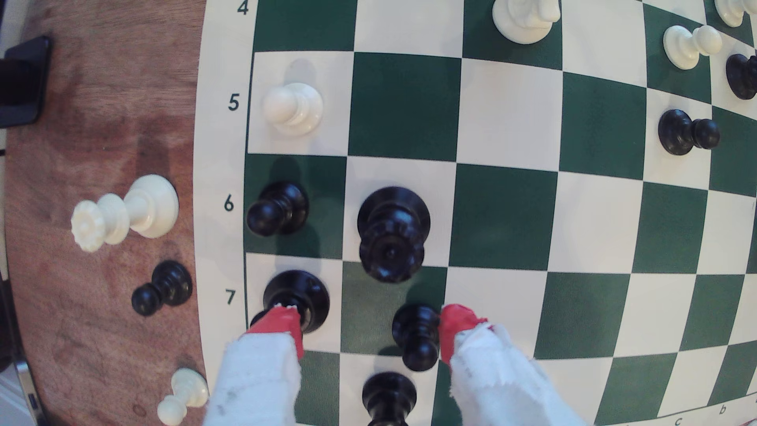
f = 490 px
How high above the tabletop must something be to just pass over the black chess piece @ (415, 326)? Roughly 0.020 m.
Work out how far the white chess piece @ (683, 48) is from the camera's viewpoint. Roughly 0.144 m.
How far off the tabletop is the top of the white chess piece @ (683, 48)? Roughly 0.028 m.
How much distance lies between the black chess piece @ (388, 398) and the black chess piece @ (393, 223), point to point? Roughly 0.069 m.
